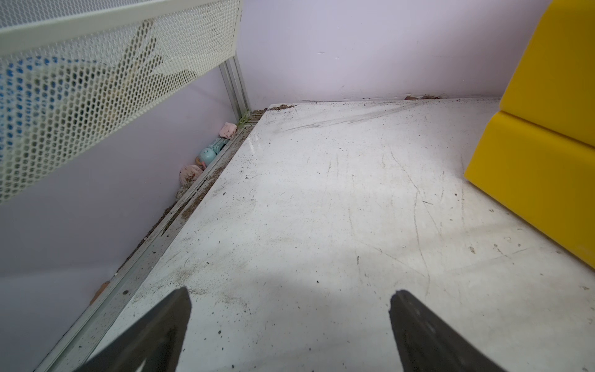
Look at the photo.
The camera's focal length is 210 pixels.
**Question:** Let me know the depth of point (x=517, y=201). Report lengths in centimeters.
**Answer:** 18.2 centimeters, roughly.

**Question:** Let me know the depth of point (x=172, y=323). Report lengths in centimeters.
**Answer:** 8.0 centimeters, roughly.

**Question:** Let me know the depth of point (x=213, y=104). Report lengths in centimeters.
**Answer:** 42.2 centimeters, roughly.

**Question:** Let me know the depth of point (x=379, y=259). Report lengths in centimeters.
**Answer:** 18.7 centimeters, roughly.

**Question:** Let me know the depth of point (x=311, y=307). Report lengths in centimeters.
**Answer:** 16.9 centimeters, roughly.

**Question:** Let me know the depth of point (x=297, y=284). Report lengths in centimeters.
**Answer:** 18.4 centimeters, roughly.

